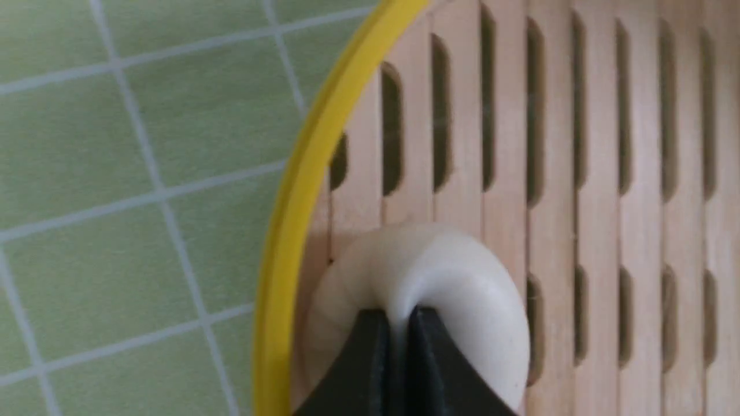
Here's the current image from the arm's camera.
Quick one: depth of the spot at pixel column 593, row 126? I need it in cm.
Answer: 14.8
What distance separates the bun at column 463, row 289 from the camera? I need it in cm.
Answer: 11.5
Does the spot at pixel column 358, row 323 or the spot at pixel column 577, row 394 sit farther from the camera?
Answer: spot at pixel column 577, row 394
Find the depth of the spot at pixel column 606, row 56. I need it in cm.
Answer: 14.8
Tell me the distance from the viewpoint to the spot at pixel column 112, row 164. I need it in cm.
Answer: 14.6
